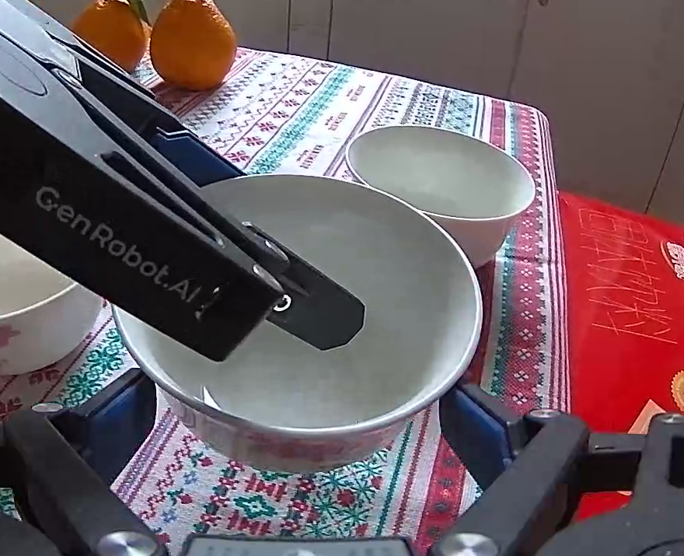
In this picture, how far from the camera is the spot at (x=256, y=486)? roughly 8.4 inches
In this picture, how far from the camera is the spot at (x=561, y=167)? roughly 45.9 inches
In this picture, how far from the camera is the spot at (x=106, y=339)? roughly 10.3 inches
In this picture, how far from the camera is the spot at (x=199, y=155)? roughly 7.6 inches
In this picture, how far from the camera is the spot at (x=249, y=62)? roughly 22.4 inches
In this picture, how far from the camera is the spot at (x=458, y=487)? roughly 8.7 inches
